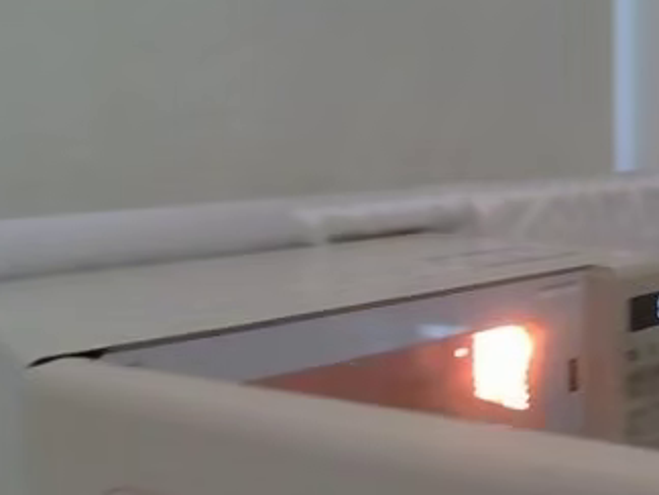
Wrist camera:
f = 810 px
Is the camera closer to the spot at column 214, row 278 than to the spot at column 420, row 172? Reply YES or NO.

YES.

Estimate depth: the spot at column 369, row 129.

87.3 centimeters.

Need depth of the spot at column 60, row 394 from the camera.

31.5 centimeters.

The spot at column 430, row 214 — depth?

78.8 centimeters.

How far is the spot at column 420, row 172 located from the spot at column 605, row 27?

38.9 centimeters.

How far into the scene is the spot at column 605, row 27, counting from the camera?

109.5 centimeters.

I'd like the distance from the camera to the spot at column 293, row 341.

37.4 centimeters.

